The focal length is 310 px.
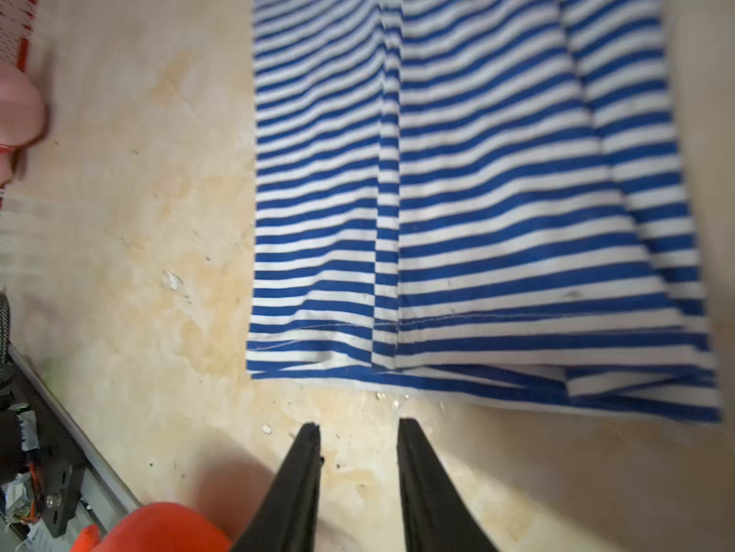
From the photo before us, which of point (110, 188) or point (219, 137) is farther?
point (110, 188)

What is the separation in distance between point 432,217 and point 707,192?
87 millimetres

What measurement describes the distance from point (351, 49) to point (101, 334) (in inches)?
11.82

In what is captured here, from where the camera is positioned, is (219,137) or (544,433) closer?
(544,433)

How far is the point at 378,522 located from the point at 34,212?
1.623 feet

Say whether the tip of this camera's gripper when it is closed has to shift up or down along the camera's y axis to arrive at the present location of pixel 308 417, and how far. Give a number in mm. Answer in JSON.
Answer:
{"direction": "down", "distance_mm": 21}

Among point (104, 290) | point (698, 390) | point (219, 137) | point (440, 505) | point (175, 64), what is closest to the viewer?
point (440, 505)

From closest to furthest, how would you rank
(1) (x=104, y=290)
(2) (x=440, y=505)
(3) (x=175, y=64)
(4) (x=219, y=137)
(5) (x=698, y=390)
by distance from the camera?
(2) (x=440, y=505) → (5) (x=698, y=390) → (4) (x=219, y=137) → (3) (x=175, y=64) → (1) (x=104, y=290)

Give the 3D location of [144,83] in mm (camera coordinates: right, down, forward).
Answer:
(-198, -158, 260)

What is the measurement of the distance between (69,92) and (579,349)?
1.695ft

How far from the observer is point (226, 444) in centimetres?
19.0

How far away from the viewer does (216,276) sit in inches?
7.97

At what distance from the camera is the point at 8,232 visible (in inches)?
15.42

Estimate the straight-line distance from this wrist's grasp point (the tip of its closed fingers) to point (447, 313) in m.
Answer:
0.065

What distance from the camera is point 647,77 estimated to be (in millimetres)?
109

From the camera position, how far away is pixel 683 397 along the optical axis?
10.2 centimetres

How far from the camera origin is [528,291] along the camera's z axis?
123 millimetres

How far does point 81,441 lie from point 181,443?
0.148 meters

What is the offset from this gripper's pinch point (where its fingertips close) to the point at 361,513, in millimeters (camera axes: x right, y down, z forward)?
(1, 55, 52)

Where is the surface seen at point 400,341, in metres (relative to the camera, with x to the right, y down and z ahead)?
(0.015, 0.028, 0.143)

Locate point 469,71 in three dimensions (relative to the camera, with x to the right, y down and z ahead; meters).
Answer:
(0.043, -0.082, 0.135)

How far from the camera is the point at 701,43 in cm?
10.5

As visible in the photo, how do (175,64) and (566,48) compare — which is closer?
(566,48)

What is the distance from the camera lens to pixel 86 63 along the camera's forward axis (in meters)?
0.316

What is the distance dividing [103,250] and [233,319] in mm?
186

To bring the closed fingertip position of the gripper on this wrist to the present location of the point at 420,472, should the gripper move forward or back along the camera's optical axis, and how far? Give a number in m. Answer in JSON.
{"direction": "back", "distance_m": 0.019}

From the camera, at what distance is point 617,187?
0.368ft
